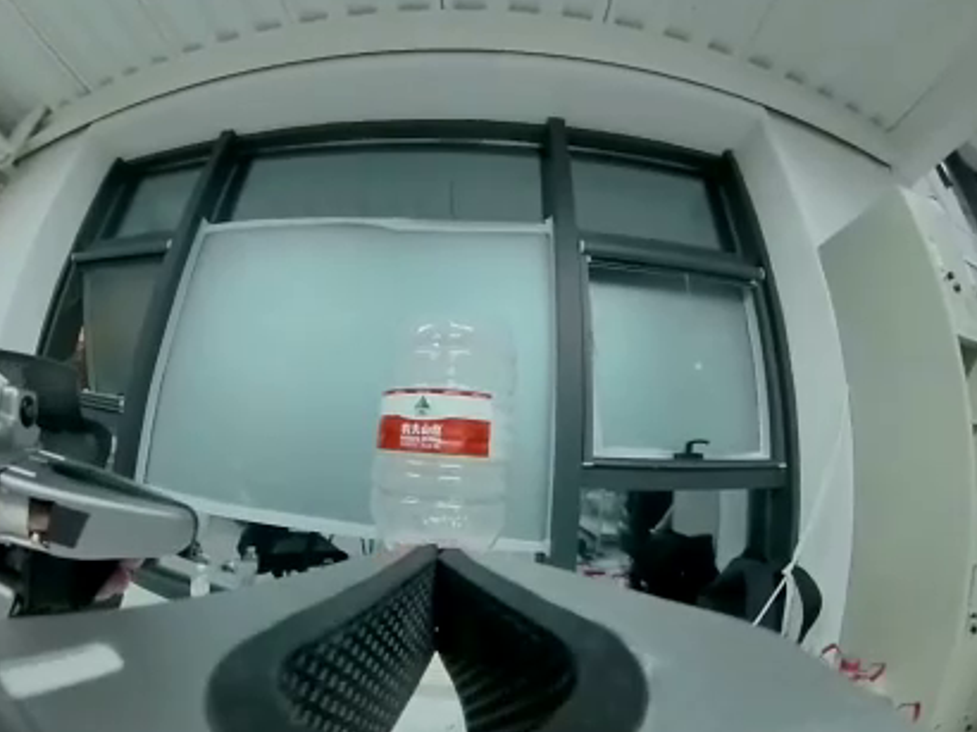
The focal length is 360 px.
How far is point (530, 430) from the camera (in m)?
1.17
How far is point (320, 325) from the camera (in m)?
1.29
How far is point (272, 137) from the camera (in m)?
1.51
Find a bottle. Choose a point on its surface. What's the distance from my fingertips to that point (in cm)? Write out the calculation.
Where the fingertips would meet: at (418, 549), depth ≈ 10.7 cm
Bottle: at (446, 408), depth ≈ 53.2 cm
Forward = object depth - fingertip depth = 53.2 - 10.7 = 42.5 cm
Right of the fingertips ≈ 1.6 cm
Down from the fingertips ≈ -0.9 cm
Total distance = √(forward² + right² + down²) = √(42.5² + 1.6² + (-0.9)²) = 42.5 cm
